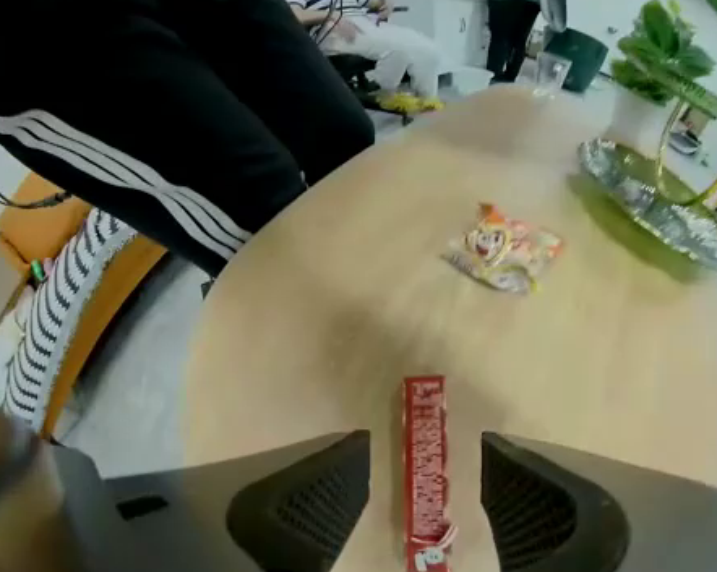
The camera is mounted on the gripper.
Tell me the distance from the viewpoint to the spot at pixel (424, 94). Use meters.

about 1.272 meters

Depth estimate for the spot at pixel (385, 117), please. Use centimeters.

about 141.6 centimeters

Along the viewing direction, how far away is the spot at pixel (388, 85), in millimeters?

about 1040 millimeters

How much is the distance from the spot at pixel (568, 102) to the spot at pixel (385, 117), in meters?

about 1.232 meters

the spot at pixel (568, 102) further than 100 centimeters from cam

no

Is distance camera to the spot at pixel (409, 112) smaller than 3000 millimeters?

yes

